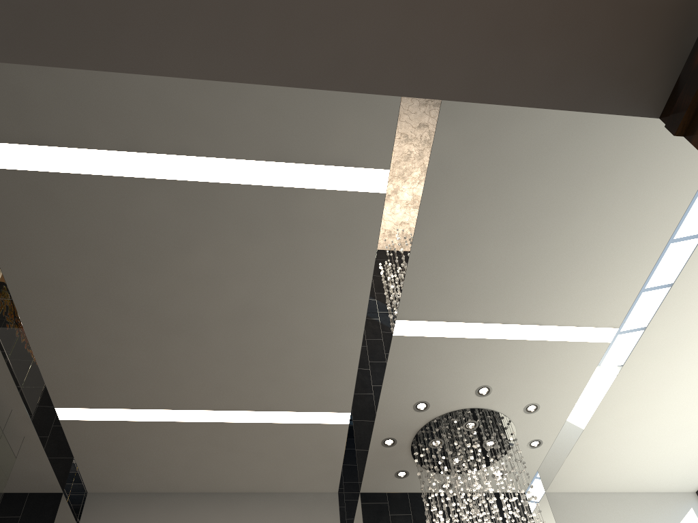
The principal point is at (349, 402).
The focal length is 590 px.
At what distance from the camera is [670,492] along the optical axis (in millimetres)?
8492

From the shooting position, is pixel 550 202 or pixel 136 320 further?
pixel 136 320

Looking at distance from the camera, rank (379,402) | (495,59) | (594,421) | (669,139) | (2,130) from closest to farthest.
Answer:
1. (495,59)
2. (2,130)
3. (669,139)
4. (379,402)
5. (594,421)

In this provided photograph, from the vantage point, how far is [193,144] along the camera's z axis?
4367 mm

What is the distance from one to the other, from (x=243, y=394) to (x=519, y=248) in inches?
125

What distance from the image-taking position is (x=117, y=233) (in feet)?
15.9

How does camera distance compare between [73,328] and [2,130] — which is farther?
[73,328]

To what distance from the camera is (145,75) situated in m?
4.01

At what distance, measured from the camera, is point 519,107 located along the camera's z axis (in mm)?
4340

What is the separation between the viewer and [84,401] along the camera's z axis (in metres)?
6.28

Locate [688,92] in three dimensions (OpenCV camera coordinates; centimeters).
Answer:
(69, -64, 120)

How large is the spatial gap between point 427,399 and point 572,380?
5.36 ft

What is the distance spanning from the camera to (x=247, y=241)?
5.00 metres

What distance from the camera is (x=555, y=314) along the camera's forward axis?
584cm

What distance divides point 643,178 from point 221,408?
4.61 meters

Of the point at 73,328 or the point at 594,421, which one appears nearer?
the point at 73,328

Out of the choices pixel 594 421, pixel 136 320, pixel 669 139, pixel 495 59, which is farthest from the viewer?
pixel 594 421

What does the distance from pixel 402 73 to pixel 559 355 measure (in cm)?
550

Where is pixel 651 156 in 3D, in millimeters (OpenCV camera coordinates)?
(2415, -1964, 4695)

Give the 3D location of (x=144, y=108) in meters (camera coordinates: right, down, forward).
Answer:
(-1.45, -2.08, 4.16)

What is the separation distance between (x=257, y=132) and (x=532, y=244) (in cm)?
254

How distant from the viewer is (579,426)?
721 centimetres

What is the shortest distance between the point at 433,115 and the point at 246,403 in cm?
349
